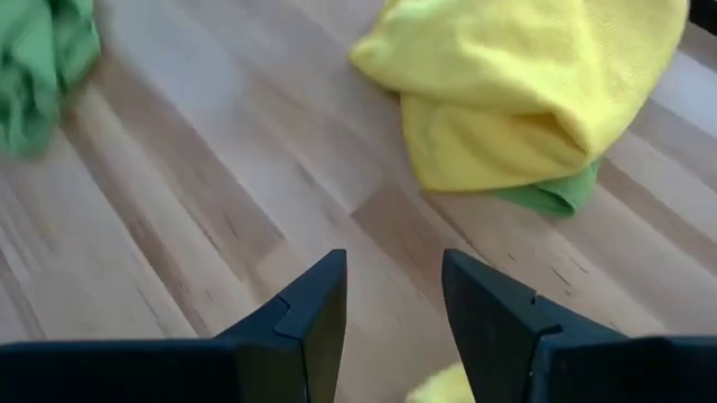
My fingers reach the bright yellow microfiber towel at [523, 76] once I move 7 cm to the right, 5 cm up and 10 cm forward.
To face the green towel at [48, 31] head-on, the hand should translate 28 cm to the left and 8 cm up.
Depth-wise, along the approach, the green towel at [48, 31] lies in front of the fingers by 24 cm.
